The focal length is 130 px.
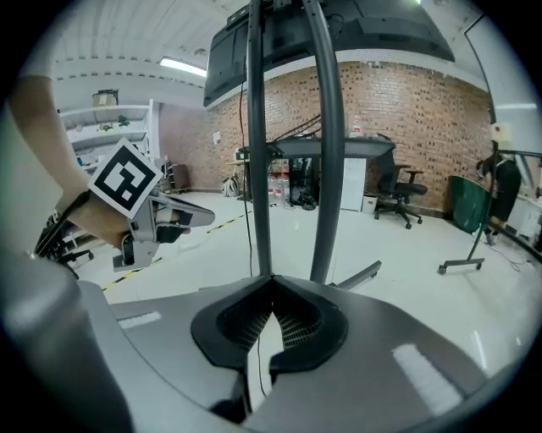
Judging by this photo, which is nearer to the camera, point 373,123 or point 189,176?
point 373,123

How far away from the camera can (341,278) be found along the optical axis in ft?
1.92

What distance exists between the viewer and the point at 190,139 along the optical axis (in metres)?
3.60

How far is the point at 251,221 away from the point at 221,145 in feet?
8.71

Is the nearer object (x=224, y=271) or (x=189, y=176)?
(x=224, y=271)

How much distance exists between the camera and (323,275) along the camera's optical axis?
325 mm

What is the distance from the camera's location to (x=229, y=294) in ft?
0.24

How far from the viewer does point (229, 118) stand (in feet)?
8.53

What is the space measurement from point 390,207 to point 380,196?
0.793ft

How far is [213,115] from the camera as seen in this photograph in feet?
9.21

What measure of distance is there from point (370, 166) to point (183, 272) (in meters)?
2.46

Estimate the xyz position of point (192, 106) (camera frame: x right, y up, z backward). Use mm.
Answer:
(-2131, 2882, -2508)

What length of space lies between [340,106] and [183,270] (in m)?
1.02

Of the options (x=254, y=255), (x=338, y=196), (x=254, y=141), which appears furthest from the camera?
(x=254, y=255)

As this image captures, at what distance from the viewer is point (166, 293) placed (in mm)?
487

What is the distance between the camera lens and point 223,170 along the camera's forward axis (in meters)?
3.20

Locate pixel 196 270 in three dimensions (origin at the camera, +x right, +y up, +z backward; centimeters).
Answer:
(-46.6, -35.3, -68.1)

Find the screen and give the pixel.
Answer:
(356, 25)
